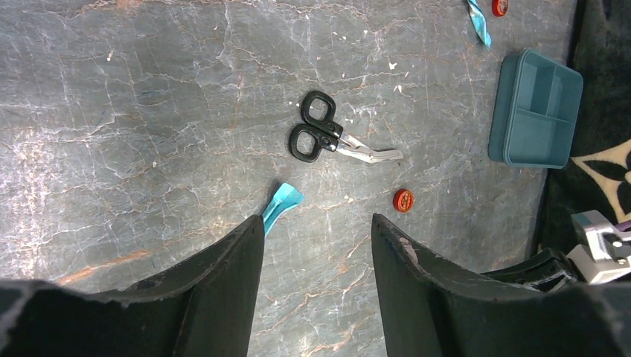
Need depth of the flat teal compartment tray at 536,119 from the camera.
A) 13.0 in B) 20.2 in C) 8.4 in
B)
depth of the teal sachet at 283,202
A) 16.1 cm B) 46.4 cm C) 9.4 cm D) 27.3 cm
D)
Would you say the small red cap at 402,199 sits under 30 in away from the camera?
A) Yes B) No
A)
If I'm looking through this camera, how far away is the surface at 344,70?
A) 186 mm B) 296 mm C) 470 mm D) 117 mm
B)
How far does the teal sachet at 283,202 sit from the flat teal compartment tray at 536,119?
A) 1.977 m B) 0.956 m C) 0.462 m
C)
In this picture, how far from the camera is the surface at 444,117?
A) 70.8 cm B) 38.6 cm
B)
